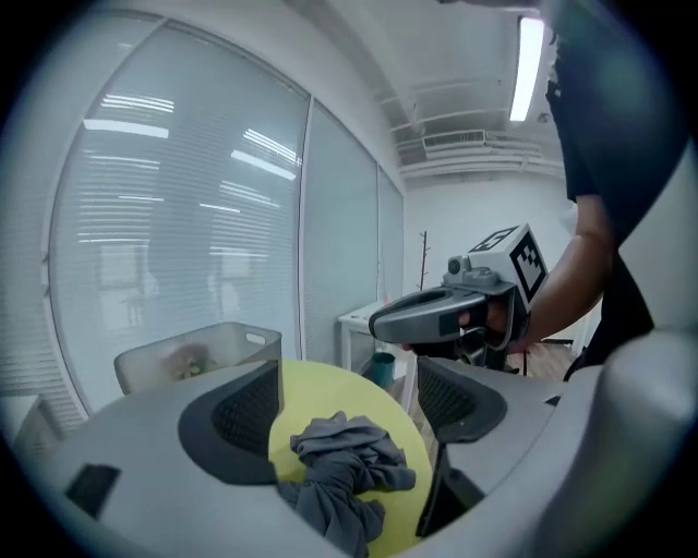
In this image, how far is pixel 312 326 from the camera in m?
1.034

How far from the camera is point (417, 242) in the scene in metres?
2.668

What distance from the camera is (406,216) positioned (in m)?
2.721

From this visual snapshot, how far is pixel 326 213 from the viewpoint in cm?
109.6

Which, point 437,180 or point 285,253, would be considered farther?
point 437,180

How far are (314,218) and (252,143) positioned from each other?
55.4 centimetres

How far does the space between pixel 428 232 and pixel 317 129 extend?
231.4 cm

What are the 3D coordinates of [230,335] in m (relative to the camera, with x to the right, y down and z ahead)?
(-0.389, 0.184, 0.460)

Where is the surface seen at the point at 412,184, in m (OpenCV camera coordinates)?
(1.178, -1.747, 2.660)

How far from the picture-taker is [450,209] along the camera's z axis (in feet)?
7.958

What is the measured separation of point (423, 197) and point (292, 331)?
2.955m

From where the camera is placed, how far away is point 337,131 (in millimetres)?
1107

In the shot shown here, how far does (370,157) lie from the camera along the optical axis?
159.8cm

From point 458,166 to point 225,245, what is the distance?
3067 millimetres

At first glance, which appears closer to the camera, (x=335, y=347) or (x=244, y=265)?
(x=244, y=265)

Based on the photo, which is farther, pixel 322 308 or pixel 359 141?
pixel 359 141

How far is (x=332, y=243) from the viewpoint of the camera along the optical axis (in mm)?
1166

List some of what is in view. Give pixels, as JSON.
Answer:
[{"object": "basket", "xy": [196, 353]}, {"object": "garment", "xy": [347, 459]}]
